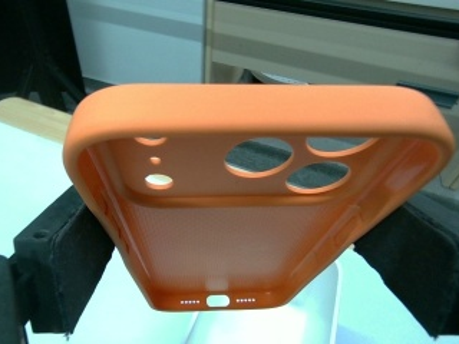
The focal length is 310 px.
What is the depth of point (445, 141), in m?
0.052
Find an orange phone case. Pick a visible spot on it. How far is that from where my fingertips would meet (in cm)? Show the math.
Where the fingertips would meet: pixel (230, 189), depth ≈ 11.2 cm
Orange phone case: pixel (261, 194), depth ≈ 7.8 cm
Ahead = object depth - fingertip depth = 7.8 - 11.2 = -3.4 cm
Right of the fingertips ≈ 0.5 cm
Down from the fingertips ≈ -0.1 cm
Straight-line distance = √(ahead² + right² + down²) = √((-3.4)² + 0.5² + (-0.1)²) = 3.4 cm
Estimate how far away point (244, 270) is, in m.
0.134
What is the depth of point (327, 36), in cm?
118.4
